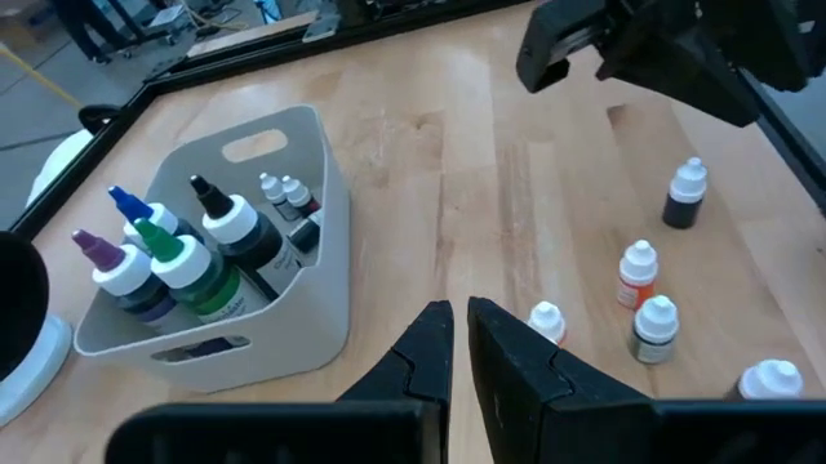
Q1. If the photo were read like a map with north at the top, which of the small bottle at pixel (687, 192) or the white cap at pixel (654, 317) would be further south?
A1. the white cap

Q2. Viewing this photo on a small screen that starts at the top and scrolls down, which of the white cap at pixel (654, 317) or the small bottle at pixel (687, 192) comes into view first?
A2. the small bottle

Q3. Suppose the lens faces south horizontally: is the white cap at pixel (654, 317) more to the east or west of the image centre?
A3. west

